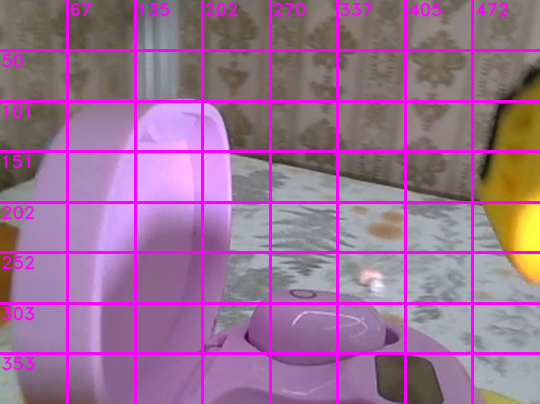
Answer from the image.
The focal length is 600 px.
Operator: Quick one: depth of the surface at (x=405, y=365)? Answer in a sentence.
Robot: The z-distance from the camera to the surface at (x=405, y=365) is 82 millimeters.
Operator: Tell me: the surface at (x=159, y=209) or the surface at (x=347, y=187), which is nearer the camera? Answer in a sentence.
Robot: Between the surface at (x=159, y=209) and the surface at (x=347, y=187), the one more in the foreground is the surface at (x=159, y=209).
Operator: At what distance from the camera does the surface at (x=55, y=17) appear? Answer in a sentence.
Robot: The distance from the camera to the surface at (x=55, y=17) is 710 millimeters.
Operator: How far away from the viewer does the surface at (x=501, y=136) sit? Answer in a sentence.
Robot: From the viewpoint of this photo, the surface at (x=501, y=136) is 198 millimeters away.
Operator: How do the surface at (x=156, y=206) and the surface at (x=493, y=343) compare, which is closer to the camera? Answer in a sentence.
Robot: Between the surface at (x=493, y=343) and the surface at (x=156, y=206), the nearer to the camera turns out to be the surface at (x=156, y=206).
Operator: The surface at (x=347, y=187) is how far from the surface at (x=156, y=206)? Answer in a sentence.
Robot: The real-world distance between the surface at (x=156, y=206) and the surface at (x=347, y=187) is approximately 669 millimeters.
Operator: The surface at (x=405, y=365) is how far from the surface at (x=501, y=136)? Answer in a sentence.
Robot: The direct distance between the surface at (x=501, y=136) and the surface at (x=405, y=365) works out to 138 millimeters.
